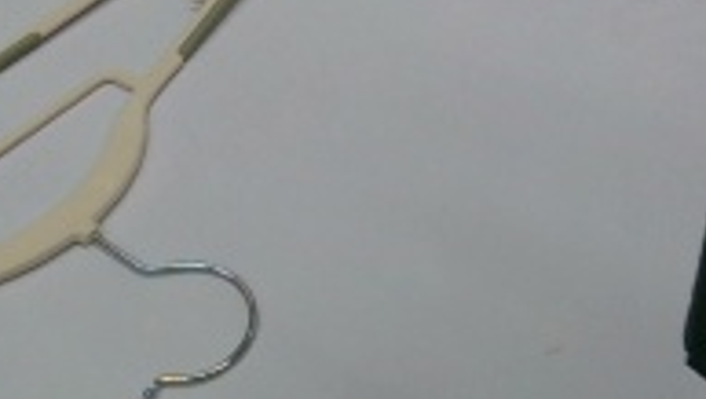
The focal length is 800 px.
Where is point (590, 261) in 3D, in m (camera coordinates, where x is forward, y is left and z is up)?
(0.275, -0.077, -0.020)

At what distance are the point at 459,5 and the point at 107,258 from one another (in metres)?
0.21

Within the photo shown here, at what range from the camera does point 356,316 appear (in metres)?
0.26

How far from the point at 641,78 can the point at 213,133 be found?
6.99 inches

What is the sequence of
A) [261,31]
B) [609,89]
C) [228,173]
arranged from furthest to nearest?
[261,31] > [609,89] > [228,173]

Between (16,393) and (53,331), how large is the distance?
24mm

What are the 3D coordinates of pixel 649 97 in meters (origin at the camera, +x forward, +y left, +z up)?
(0.334, -0.117, 0.042)

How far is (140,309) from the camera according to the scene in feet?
0.86

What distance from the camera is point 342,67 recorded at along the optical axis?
0.35 meters

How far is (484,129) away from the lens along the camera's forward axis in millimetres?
322

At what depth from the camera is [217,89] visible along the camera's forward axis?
0.34 m

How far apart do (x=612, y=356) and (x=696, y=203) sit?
0.247ft

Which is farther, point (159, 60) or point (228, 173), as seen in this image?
point (159, 60)

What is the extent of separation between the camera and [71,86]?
35.1 cm

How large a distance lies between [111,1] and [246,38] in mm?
85

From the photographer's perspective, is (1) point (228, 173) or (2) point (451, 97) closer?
(1) point (228, 173)

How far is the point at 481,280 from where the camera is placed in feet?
0.89

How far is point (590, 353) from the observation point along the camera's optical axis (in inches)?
9.85

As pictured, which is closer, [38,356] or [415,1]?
[38,356]

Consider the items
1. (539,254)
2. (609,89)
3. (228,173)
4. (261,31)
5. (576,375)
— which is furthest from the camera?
(261,31)

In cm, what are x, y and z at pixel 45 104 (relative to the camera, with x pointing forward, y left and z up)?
(34.1, 13.8, 4.3)

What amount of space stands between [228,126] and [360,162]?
2.33 inches

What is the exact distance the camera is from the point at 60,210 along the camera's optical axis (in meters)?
0.29
